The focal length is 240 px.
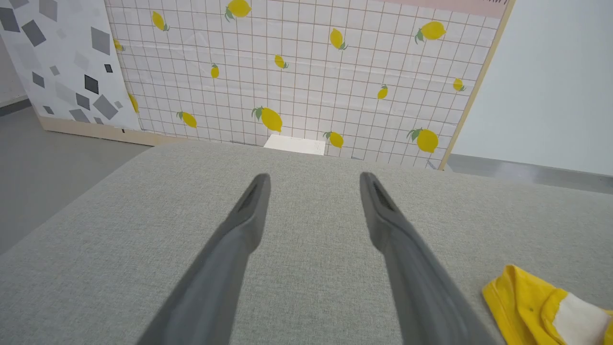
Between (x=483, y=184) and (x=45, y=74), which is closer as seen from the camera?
(x=483, y=184)

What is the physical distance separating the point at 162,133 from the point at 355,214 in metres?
1.027

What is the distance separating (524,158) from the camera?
1.053 meters

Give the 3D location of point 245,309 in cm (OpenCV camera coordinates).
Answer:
(-4.7, 11.5, 18.1)

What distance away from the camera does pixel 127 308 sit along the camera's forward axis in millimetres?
175

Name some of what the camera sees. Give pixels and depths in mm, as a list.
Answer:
- shirt [540, 306]: 174 mm

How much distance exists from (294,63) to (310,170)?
55.5cm

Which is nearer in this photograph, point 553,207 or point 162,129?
point 553,207

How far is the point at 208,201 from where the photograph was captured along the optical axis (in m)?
0.285

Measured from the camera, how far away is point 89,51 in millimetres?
844

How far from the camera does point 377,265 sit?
0.220 meters

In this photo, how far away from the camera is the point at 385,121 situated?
0.857 m

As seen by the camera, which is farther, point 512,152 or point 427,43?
point 512,152

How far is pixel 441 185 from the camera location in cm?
35.3

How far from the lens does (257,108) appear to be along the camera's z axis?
2.937 ft

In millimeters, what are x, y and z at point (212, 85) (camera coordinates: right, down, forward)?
(-344, -292, 867)

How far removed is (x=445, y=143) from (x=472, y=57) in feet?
0.982

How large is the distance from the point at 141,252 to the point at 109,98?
1051 mm
